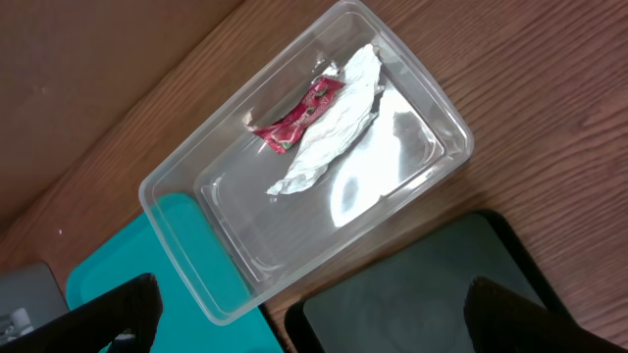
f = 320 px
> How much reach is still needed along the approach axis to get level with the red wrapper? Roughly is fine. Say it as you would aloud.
Thirty centimetres
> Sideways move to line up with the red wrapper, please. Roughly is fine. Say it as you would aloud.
Left four centimetres
